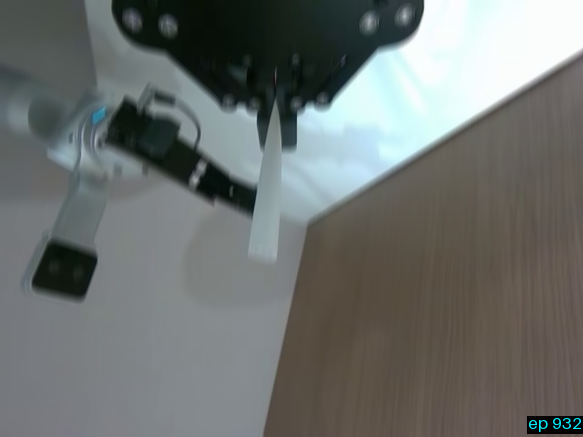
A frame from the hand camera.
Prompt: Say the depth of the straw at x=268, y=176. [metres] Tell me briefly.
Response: Close to 0.144 m.

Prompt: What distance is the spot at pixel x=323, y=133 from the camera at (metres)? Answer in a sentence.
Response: That's 0.570 m.

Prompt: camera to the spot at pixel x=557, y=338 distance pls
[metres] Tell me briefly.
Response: 0.287 m, roughly.

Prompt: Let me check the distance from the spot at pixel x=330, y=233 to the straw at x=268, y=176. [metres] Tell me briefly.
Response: Around 0.634 m, point to point.

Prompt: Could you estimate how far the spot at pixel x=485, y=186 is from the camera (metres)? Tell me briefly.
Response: Depth: 0.416 m.

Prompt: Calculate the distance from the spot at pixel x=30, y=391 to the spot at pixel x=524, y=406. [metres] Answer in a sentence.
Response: They're about 0.683 m apart.

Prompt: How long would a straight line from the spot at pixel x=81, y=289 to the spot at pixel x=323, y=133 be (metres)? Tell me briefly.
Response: Looks like 0.406 m.

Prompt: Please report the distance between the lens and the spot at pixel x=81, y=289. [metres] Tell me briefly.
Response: Depth: 0.285 m.

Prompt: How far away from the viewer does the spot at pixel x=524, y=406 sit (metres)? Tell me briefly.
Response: About 0.290 m.

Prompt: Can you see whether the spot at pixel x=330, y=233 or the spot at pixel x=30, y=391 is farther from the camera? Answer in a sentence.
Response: The spot at pixel x=330, y=233 is further away.

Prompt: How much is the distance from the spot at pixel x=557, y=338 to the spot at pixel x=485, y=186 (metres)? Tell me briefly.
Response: ~0.186 m

